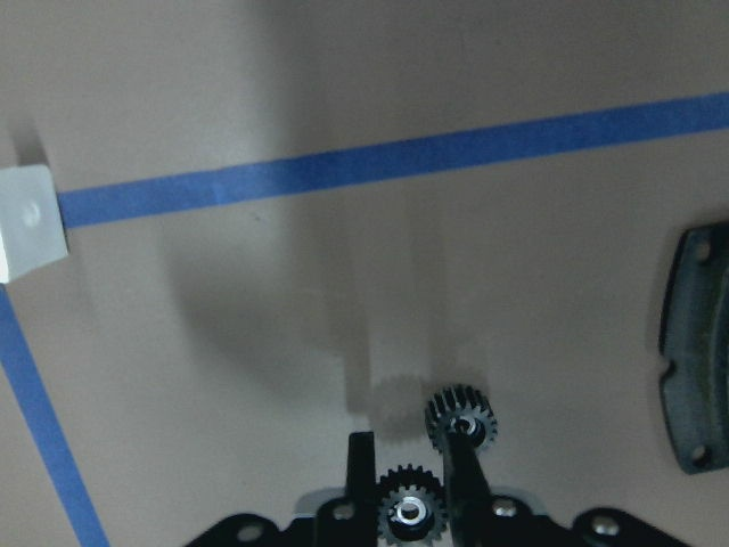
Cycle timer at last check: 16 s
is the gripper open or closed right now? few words Closed on a gear
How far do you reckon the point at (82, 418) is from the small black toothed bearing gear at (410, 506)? 10.5cm or so.
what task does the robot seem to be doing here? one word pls Picking
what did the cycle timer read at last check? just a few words 16 s
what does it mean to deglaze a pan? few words Loosening browned bits with liquid
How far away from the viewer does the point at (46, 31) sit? The camera is 13.0cm from the point at (46, 31).
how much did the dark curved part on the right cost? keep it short Can't tell from a photo
